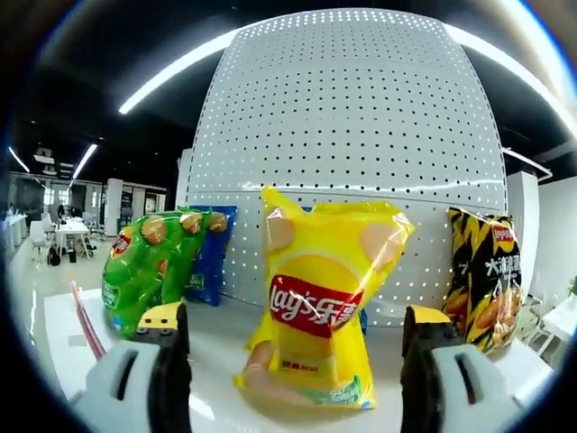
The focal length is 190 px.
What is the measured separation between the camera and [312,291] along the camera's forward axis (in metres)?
0.096

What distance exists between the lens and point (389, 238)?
0.118 m

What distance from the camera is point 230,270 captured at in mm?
347

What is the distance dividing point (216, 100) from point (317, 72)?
259 mm

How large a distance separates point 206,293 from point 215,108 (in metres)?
0.419

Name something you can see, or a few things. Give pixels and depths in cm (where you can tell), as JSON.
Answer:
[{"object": "blue bag", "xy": [209, 257], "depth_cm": 30.9}, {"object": "black bag", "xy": [482, 289]}, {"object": "green bag", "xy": [149, 271], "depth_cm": 18.9}]

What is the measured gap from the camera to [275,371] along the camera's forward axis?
89 millimetres

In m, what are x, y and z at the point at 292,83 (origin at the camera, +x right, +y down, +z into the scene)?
(-0.009, -0.279, 0.328)

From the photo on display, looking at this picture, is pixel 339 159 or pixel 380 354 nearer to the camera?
pixel 380 354

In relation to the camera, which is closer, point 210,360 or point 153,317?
point 153,317

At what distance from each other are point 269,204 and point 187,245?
192 millimetres

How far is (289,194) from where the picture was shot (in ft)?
1.049

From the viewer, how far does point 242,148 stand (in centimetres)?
35.6

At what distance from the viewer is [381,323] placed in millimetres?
262

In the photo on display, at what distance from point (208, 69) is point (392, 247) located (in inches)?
85.50

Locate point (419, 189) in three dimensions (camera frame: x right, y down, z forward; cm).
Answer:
(19.5, -4.3, 25.5)

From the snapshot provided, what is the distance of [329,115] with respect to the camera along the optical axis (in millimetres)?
305

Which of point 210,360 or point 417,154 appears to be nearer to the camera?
point 210,360
